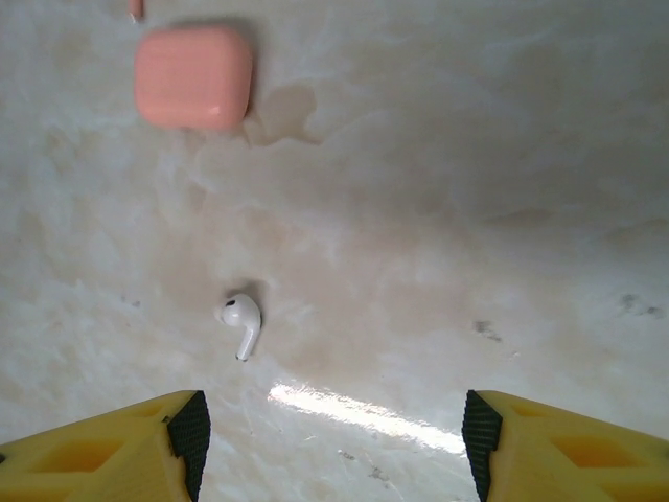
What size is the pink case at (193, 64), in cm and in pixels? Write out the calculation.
True span ≈ 4.2 cm
Endpoints: (193, 27), (193, 127)
Apparent span = 127 - 27 = 100 px
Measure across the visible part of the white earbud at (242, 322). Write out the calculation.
True span ≈ 2.6 cm
Endpoints: (231, 298), (253, 345)
Apparent span = √((253 - 231)² + (345 - 298)²) = 52 px
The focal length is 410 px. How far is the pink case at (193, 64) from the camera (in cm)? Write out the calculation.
Distance from the camera = focal length × true span / apparent span = 410 × 4.2 / 100 = 17.2 cm
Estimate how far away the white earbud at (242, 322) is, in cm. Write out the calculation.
Distance from the camera = focal length × true span / apparent span = 410 × 2.6 / 52 = 20.5 cm
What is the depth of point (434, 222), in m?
0.167
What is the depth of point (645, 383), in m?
0.145
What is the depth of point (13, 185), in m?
0.253
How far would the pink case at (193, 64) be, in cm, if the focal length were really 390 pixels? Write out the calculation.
Distance from the camera = focal length × true span / apparent span = 390 × 4.2 / 100 = 16.4 cm
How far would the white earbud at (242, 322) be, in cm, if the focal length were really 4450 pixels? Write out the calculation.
Distance from the camera = focal length × true span / apparent span = 4450 × 2.6 / 52 = 222.5 cm
